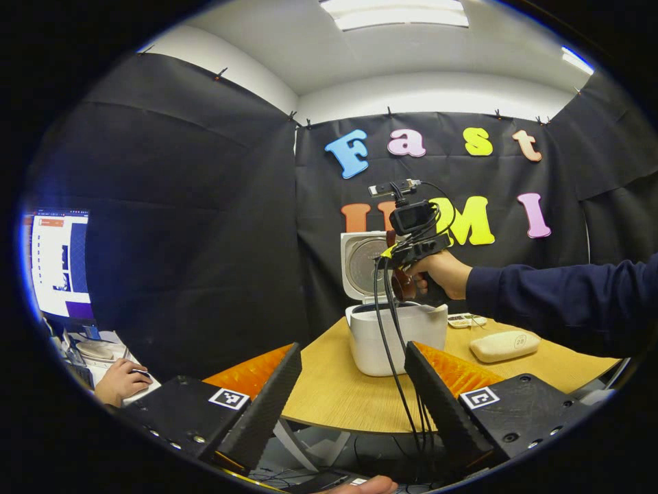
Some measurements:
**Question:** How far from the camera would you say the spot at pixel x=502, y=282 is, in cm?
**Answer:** 21.5 cm

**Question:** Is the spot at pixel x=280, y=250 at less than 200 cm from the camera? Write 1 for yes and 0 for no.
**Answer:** 1

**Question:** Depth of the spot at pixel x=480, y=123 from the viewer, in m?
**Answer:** 0.928 m

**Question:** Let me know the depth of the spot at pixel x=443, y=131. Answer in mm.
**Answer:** 1014 mm

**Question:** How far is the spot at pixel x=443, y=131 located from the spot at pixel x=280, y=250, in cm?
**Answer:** 122.6 cm

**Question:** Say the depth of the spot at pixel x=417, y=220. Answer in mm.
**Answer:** 370 mm

